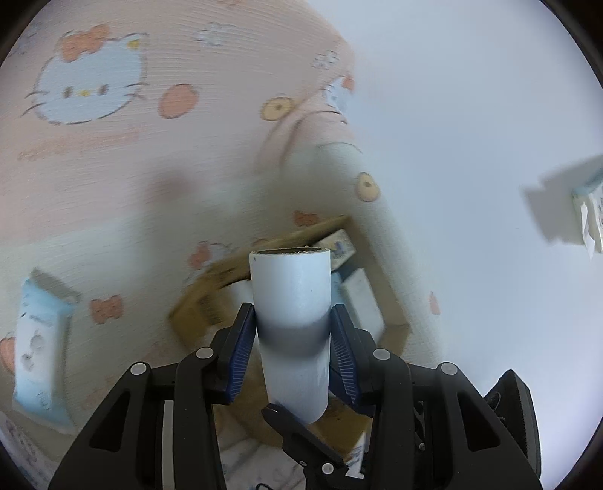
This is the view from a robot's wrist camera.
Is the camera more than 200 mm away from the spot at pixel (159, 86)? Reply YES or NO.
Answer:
YES.
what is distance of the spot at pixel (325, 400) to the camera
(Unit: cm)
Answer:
It's roughly 11.8 cm from the lens.
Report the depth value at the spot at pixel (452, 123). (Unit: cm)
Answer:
37.4 cm, roughly.
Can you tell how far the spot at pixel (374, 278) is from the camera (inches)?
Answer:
That's 16.0 in.
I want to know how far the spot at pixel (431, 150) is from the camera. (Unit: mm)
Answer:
It's 422 mm away.
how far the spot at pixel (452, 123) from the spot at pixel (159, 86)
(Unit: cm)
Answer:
I get 57.2 cm.
